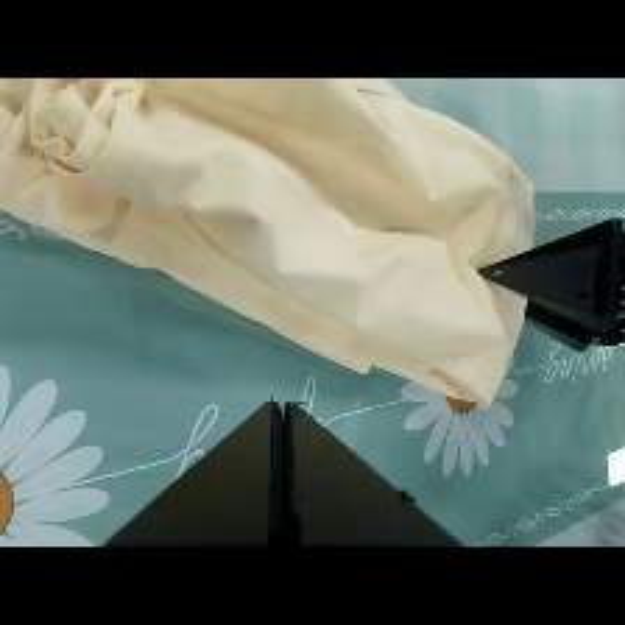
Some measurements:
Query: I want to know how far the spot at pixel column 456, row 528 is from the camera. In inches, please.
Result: Approximately 17.4 inches
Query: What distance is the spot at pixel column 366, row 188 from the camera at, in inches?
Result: Approximately 14.2 inches
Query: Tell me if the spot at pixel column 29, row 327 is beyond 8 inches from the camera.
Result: Yes
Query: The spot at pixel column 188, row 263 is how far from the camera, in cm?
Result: Approximately 32.0 centimetres
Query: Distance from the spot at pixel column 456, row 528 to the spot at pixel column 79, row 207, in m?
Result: Approximately 0.314 metres
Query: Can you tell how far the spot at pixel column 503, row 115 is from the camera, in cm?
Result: Approximately 47.8 centimetres
